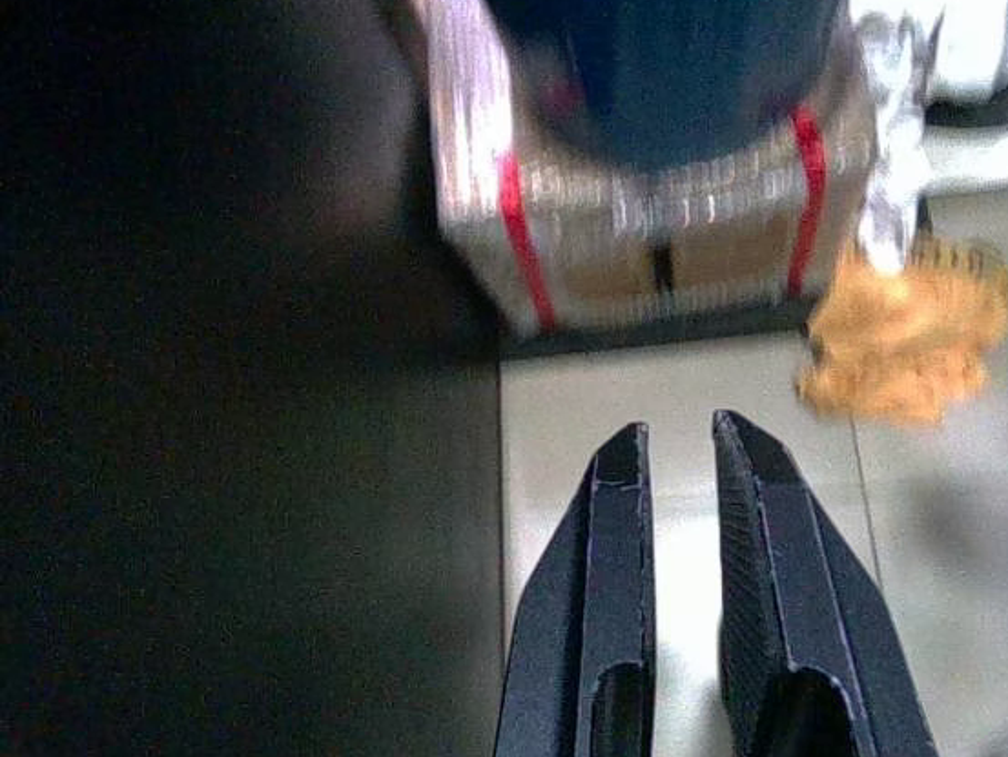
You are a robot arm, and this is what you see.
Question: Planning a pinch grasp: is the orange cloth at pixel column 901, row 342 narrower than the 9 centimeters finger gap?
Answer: no

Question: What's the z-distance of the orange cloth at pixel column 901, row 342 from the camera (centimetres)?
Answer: 70.3 centimeters

